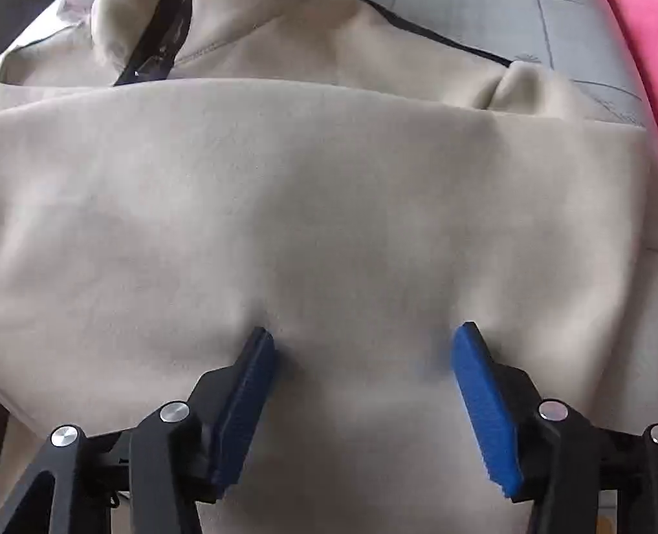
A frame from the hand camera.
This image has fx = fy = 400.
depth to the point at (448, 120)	14.1 centimeters
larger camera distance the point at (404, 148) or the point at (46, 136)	the point at (46, 136)
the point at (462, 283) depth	12.0 centimeters
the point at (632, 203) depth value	11.4 centimeters
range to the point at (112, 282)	13.8 centimeters
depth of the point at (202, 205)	14.1 centimeters
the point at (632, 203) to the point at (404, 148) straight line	9.0 centimeters
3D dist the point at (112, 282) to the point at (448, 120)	14.4 centimeters
